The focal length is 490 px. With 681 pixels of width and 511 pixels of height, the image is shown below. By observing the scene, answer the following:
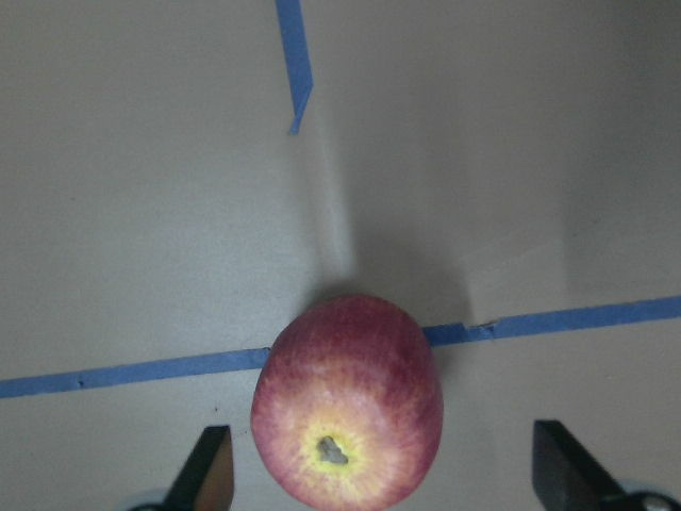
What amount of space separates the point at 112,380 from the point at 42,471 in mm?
73

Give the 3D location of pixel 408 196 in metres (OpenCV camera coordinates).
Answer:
(0.028, -0.025, 0.212)

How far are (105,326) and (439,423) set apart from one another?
16.4cm

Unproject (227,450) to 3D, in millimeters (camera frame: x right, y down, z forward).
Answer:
(-33, 56, 141)

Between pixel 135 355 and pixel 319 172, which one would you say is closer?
pixel 319 172

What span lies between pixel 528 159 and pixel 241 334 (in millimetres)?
149

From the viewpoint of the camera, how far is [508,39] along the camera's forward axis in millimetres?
195

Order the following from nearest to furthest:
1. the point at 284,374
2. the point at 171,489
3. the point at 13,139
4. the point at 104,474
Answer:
1. the point at 171,489
2. the point at 284,374
3. the point at 13,139
4. the point at 104,474

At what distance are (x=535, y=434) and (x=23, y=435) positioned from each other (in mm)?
257

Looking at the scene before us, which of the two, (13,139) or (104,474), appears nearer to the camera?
(13,139)

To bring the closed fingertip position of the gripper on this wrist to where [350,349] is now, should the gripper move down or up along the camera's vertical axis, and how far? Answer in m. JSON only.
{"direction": "up", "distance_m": 0.024}

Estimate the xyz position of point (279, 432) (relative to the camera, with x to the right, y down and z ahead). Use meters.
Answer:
(-0.022, 0.062, 0.174)

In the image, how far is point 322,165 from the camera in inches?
8.37

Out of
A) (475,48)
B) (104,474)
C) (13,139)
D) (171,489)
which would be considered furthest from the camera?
(104,474)

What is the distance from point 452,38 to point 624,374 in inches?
6.40

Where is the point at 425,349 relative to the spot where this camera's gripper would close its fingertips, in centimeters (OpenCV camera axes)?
(2.0, -2.1, 3.2)

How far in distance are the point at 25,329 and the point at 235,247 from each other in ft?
0.389

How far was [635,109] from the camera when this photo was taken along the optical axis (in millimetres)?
196

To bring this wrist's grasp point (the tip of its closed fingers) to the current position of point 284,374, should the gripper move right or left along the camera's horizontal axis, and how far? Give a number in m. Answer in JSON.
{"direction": "left", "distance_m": 0.032}

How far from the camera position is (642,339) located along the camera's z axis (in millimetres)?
215

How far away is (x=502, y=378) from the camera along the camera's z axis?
0.226 metres

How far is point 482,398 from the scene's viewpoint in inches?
9.01

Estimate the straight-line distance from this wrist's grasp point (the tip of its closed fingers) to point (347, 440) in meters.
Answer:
0.015

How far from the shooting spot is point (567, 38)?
0.193 meters

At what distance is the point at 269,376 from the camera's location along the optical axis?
180mm

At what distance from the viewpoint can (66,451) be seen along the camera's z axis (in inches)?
10.22
